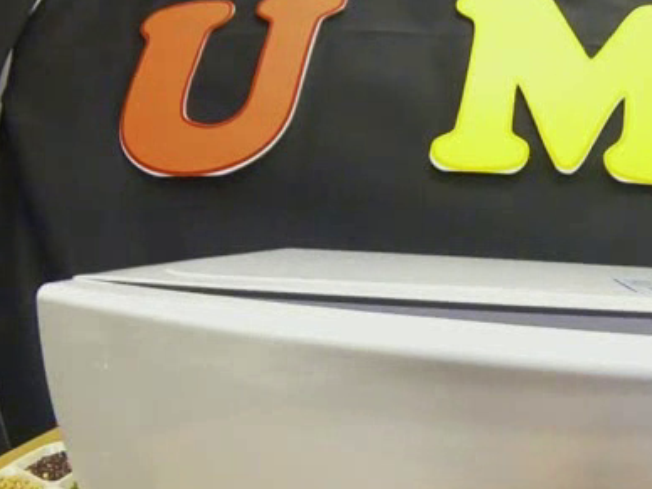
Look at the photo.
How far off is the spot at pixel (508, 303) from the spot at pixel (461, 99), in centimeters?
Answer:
49.4 centimeters.
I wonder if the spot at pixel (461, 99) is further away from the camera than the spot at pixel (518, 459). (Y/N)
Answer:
Y.
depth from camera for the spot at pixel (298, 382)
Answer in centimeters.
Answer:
13.7 centimeters.
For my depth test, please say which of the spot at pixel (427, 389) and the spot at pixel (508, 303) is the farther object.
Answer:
The spot at pixel (508, 303).
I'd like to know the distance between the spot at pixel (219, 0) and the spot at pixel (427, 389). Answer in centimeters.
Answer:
74.5 centimeters.
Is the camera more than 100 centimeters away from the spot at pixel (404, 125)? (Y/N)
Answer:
N.
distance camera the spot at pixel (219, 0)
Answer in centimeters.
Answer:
69.8 centimeters.
